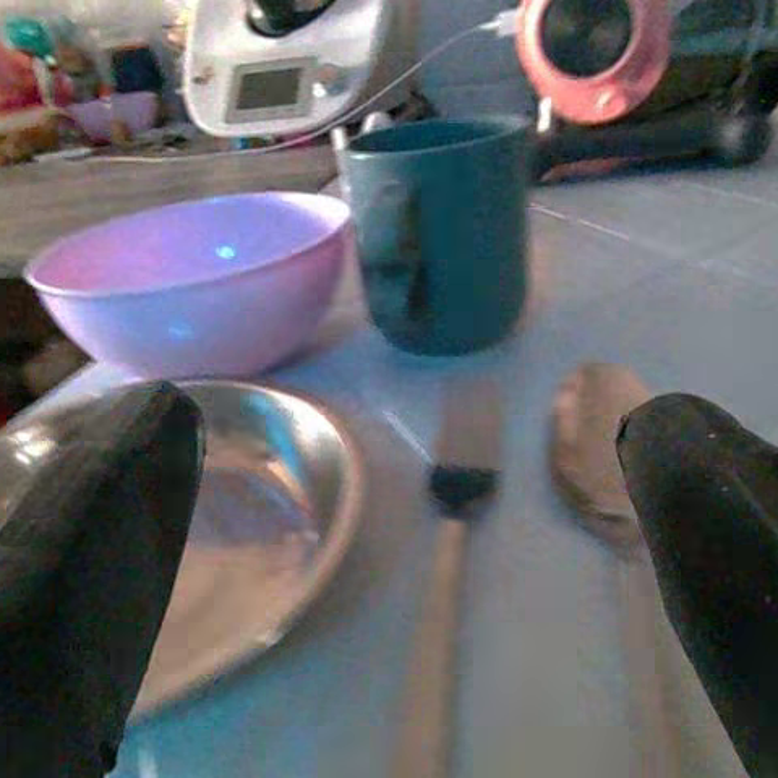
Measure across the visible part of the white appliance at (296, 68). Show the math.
Physical size ~ 29.4 cm
Endpoints: (185, 68), (406, 68)
Size in pixels = 406 - 185 = 221 px
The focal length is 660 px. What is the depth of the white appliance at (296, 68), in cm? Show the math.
Distance from the camera = focal length * physical size / size in pixels = 660 * 29.4 / 221 = 87.8 cm
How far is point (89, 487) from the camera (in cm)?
6.8
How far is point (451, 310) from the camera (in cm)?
26.6
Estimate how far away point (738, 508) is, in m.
0.070
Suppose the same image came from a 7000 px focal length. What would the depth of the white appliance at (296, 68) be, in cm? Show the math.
Distance from the camera = focal length * physical size / size in pixels = 7000 * 29.4 / 221 = 931.2 cm
